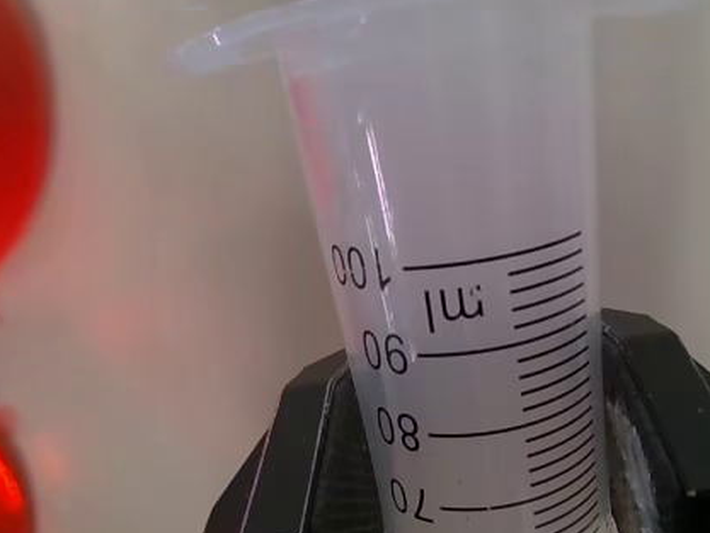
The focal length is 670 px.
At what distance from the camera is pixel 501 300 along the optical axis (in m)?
0.072

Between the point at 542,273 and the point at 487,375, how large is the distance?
13 millimetres

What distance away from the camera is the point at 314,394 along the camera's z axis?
0.079m

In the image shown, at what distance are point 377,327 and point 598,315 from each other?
1.05 inches

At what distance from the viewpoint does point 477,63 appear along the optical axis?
0.069 metres

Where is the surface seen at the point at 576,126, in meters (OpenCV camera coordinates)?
(0.025, -0.016, 0.074)

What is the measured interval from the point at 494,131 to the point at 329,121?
0.060 ft

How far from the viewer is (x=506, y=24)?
6.9cm

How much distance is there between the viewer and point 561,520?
0.265 ft

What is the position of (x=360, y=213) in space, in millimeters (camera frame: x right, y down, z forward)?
(1, -6, 75)

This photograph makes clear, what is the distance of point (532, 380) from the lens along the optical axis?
0.074 m

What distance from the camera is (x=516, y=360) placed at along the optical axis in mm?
74

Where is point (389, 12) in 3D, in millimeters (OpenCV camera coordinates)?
(4, -26, 69)

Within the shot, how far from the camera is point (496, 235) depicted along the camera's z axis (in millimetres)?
71

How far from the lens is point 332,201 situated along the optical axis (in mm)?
78
